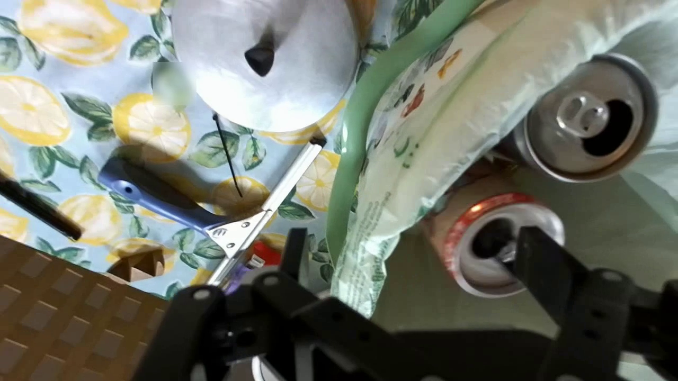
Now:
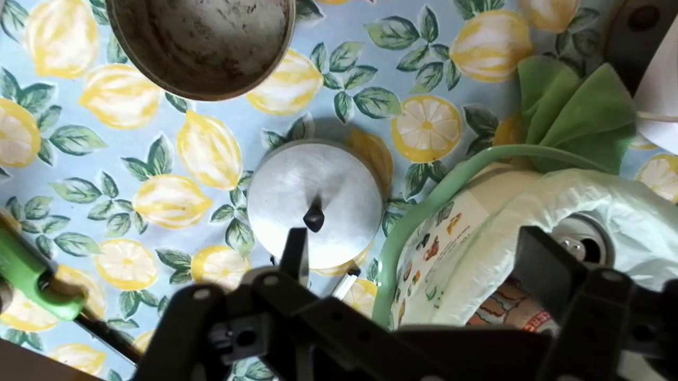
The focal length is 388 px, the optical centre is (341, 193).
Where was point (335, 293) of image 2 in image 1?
[293, 169]
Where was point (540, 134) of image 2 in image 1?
out of view
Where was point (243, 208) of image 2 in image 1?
[171, 42]
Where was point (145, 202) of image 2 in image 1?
[35, 24]
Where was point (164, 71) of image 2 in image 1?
out of view
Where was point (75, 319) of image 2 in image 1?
out of view
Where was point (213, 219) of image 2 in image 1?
[132, 55]
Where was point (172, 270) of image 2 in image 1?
[89, 122]
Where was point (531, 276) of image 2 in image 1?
on the gripper
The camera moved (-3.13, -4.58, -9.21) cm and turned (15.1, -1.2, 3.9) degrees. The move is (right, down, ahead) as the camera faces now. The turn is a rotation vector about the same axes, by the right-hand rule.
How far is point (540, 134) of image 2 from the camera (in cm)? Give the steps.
In image 1: out of view, so can't triangulate
Estimated depth ≈ 39.8 cm
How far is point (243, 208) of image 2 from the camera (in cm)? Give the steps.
In image 1: (171, 42)
Lens distortion: small
Without the rotation = (171, 42) rotated by (-15.1, 1.2, -3.9) degrees = (184, 162)
Disparity in x = 184 - 243 = -59 px
Pixels from centre = 184 - 341 = -157 px
Depth = (focal length × move right - pixels from centre × move ahead) / disparity = (388 × (-3.13) - (-157) × (-9.21)) / (-59) = (-1214.44 - 1445.97) / (-59) = -2660.41 / (-59) = 45.1 cm
